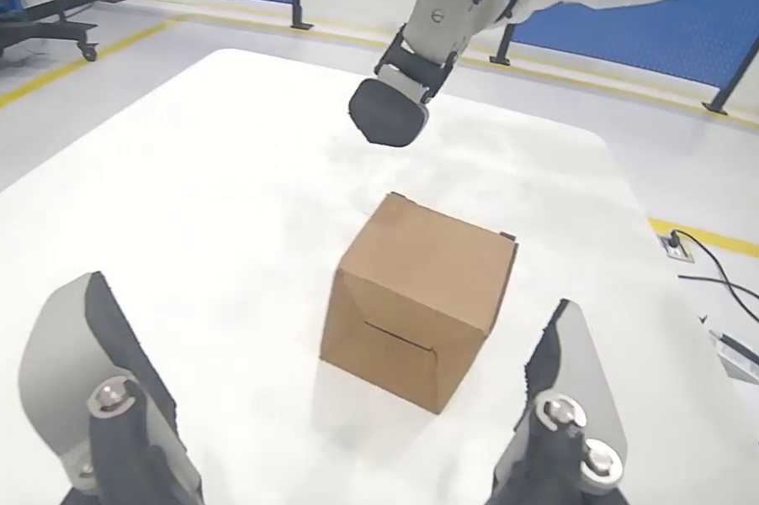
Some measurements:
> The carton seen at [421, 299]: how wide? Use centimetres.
Probably around 7.9 centimetres.
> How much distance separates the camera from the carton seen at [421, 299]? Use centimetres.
That's 19.3 centimetres.
